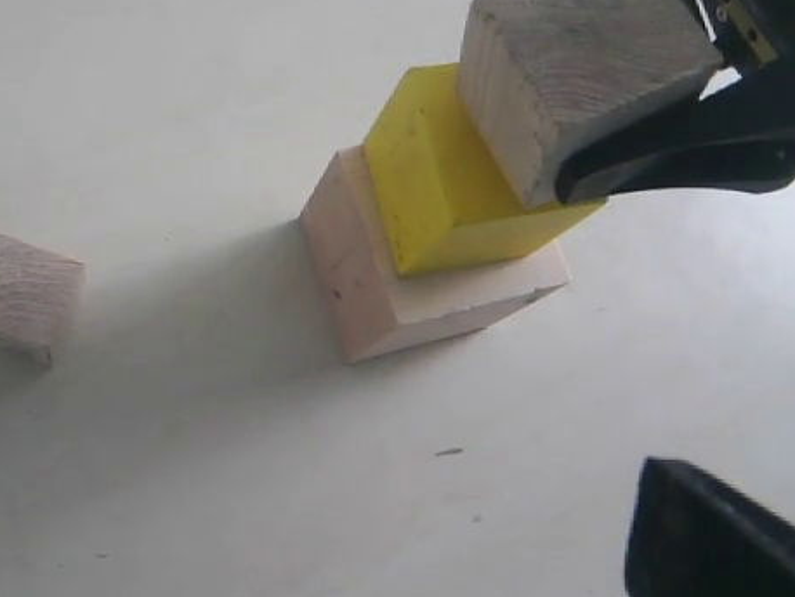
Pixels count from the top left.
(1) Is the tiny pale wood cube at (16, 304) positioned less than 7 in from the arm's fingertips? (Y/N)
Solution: N
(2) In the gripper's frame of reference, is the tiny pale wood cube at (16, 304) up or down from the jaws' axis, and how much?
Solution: down 2.2 in
